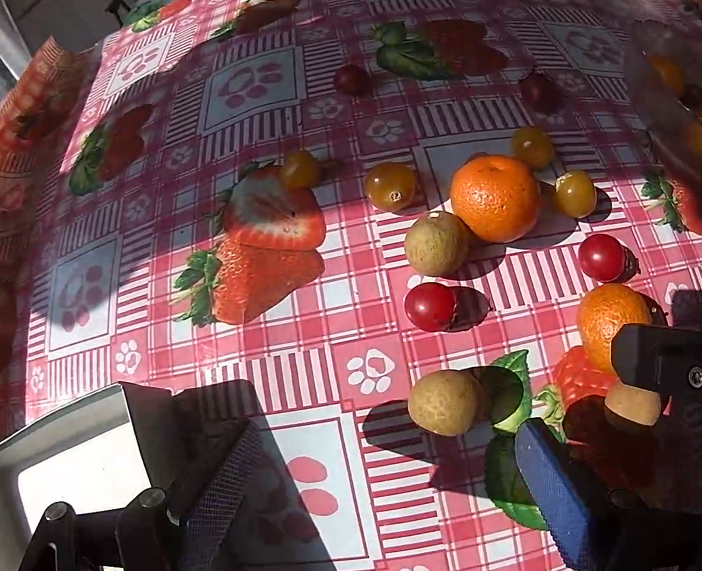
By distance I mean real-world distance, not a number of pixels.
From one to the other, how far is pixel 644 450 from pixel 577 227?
4.35 inches

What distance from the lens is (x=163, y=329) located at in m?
0.17

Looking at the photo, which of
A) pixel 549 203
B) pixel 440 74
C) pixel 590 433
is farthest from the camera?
pixel 440 74

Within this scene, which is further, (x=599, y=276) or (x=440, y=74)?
(x=440, y=74)

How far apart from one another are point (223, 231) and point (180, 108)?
13.0 centimetres

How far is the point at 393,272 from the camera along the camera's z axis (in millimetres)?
163

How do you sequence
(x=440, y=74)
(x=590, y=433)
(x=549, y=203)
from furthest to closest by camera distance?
(x=440, y=74), (x=549, y=203), (x=590, y=433)

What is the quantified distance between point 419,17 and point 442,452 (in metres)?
0.29

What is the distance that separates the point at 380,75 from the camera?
0.683 ft

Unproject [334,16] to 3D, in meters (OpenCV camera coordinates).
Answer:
(-0.019, -0.216, 0.244)

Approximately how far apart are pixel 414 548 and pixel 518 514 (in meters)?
0.04

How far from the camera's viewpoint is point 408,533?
12.5cm

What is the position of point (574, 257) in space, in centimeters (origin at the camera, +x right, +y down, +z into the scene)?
(10.3, -1.5, 15.1)

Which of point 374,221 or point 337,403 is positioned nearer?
point 337,403

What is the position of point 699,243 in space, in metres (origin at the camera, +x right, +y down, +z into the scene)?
(0.192, -0.030, 0.140)

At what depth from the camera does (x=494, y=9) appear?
0.738 ft

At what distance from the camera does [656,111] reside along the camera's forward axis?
0.14 meters

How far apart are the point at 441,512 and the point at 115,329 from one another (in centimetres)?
19.0

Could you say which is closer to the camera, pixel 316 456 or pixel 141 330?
pixel 316 456

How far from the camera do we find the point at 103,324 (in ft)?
0.60

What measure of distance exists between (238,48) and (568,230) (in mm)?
268

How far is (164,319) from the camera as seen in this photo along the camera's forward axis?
0.577 feet

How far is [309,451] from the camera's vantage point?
143mm
